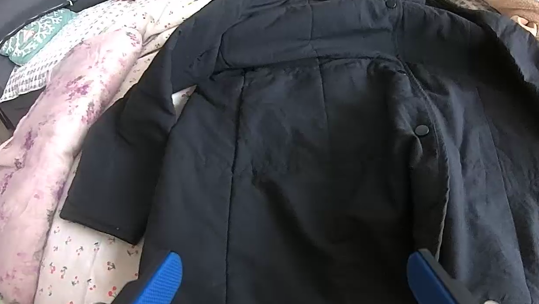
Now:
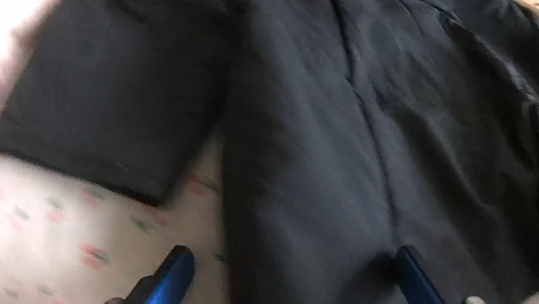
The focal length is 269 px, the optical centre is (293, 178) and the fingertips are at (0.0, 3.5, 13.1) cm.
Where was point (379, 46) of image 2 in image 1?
[265, 133]
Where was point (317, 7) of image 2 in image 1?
[226, 112]
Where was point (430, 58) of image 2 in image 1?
[322, 122]
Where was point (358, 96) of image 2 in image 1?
[232, 180]
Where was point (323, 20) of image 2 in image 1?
[225, 124]
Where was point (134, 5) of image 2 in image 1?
[126, 136]
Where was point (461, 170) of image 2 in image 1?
[307, 220]
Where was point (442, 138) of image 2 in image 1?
[294, 198]
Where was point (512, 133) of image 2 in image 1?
[385, 171]
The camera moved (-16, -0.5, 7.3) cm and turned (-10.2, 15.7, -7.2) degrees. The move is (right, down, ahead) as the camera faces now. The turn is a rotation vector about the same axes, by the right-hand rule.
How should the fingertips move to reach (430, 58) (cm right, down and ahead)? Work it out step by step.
Match in image 1: (322, 122)
Lens distortion: too large to triangulate
Depth ≈ 20.5 cm
Right of the camera ≈ 12.5 cm
Down from the camera ≈ -10.9 cm
Offset = (right, down, depth) − fingertips = (12.5, -10.9, 20.5) − (0.0, 3.5, 13.1) = (12.5, -14.4, 7.4) cm
Is that point where the fingertips would close? no
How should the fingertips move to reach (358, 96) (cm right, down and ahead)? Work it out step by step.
Match in image 1: (232, 180)
Lens distortion: small
Corrected for the turn = (232, 180) rotated by (10.2, -15.7, 7.2) degrees = (149, 115)
Disparity in x = 149 − 358 = -209 px
Pixels from centre = 149 − 293 = -144 px
Depth = (focal length × move right − pixels from centre × move ahead) / disparity = (269 × (-16) − (-144) × 7.3) / (-209) = (-4304 − (-1051.2)) / (-209) = -3252.8 / (-209) = 15.6 cm
Right of the camera ≈ 4.0 cm
Down from the camera ≈ -5.0 cm
Offset = (right, down, depth) − fingertips = (4.0, -5.0, 15.6) − (0.0, 3.5, 13.1) = (4.0, -8.5, 2.5) cm
Is that point where the fingertips would close? no
